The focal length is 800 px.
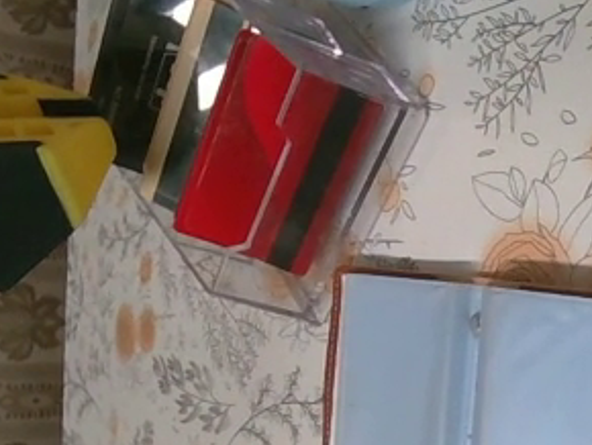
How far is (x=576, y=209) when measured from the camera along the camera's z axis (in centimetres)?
22.6

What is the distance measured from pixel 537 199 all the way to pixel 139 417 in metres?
0.349

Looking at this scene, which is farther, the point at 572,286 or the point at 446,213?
the point at 446,213

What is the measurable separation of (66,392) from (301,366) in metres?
0.373

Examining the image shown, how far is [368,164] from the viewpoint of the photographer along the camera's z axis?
0.308 m

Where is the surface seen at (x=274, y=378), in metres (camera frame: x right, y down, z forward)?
(-0.010, 0.073, 0.369)

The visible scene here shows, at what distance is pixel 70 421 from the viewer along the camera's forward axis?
25.40 inches

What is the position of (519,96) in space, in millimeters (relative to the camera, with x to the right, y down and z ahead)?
(70, -39, 250)

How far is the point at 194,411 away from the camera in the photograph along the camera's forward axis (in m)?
0.441

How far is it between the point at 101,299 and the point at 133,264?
7.1 centimetres

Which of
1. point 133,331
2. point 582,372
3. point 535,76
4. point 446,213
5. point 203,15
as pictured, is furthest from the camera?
point 133,331

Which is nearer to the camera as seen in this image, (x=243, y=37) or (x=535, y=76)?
(x=535, y=76)

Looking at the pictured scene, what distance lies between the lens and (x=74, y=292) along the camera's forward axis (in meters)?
0.651

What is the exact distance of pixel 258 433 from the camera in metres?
0.377

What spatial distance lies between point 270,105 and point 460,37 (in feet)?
0.240

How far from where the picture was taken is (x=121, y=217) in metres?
0.565

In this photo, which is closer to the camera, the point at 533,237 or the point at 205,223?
the point at 533,237

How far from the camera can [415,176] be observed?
0.958 ft

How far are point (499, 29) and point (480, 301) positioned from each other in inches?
3.46

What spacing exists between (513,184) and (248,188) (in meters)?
0.113

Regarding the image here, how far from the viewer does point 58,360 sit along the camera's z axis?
28.80 inches

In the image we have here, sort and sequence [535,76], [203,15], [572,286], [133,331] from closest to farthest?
[572,286]
[535,76]
[203,15]
[133,331]

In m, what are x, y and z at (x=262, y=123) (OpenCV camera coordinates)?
(-0.012, -0.036, 0.308)
